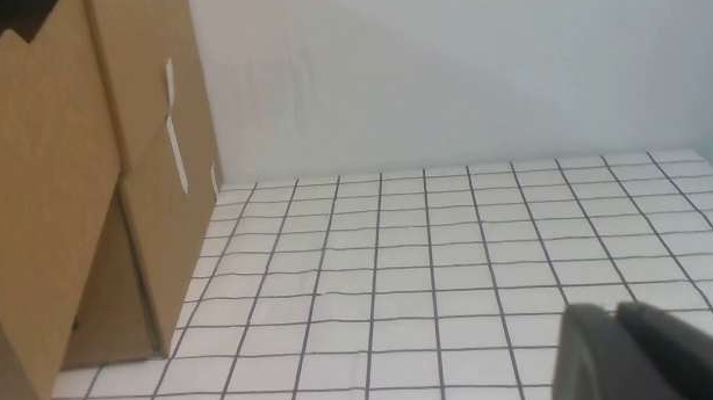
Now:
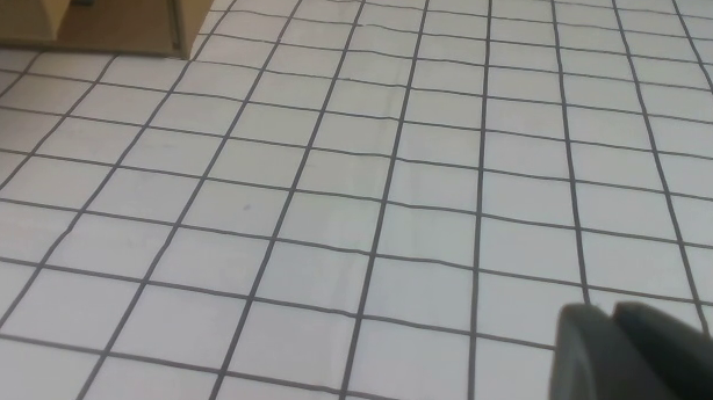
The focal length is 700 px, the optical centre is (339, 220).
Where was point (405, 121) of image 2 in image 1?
[371, 388]
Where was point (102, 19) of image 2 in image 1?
[88, 338]
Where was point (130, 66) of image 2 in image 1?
[116, 375]
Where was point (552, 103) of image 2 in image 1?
[499, 348]
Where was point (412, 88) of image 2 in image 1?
[373, 352]
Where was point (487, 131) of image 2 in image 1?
[446, 388]
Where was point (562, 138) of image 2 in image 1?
[514, 384]
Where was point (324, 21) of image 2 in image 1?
[287, 295]
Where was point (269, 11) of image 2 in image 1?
[237, 293]
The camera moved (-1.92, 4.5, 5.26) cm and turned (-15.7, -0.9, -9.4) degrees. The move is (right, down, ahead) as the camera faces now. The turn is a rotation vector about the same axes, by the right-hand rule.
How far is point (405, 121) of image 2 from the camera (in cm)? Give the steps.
Match in image 1: (371, 388)
Lens distortion: small
With the camera's turn undone = (371, 388) rotated by (15.7, 0.9, 9.4) degrees = (369, 198)
Shift in y = 198 − 121 = 77 px
Pixels from centre = 198 − 220 = -22 px
Depth = (focal length × move down − pixels from centre × move ahead) / shift = (700 × 4.5 − (-22) × 5.26) / 77 = (3150 − (-115.72)) / 77 = 3265.72 / 77 = 42.4 cm
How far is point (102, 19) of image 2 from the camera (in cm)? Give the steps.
Match in image 1: (88, 338)
Lens distortion: small
With the camera's turn undone = (88, 338) rotated by (15.7, 0.9, 9.4) degrees = (100, 104)
Shift in y = 104 − 19 = 85 px
Pixels from centre = 104 − 220 = -116 px
Depth = (focal length × move down − pixels from centre × move ahead) / shift = (700 × 4.5 − (-116) × 5.26) / 85 = (3150 − (-610.16)) / 85 = 3760.16 / 85 = 44.2 cm
